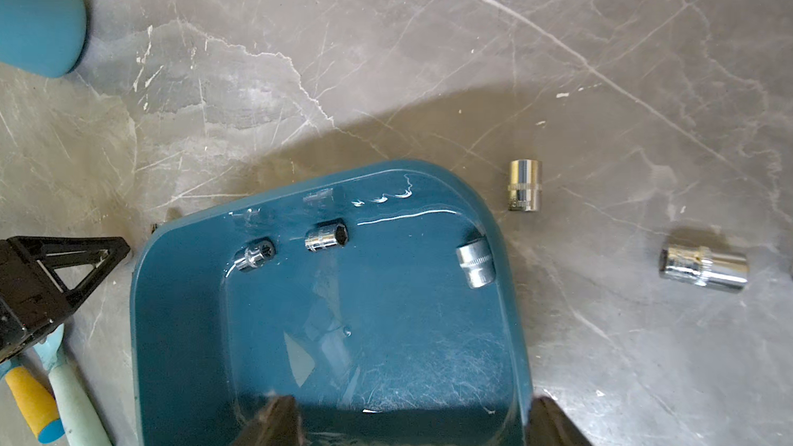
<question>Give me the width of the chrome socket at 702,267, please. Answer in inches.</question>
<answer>0.6 inches</answer>
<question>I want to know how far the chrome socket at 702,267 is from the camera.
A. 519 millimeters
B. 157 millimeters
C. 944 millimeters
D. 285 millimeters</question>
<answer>B</answer>
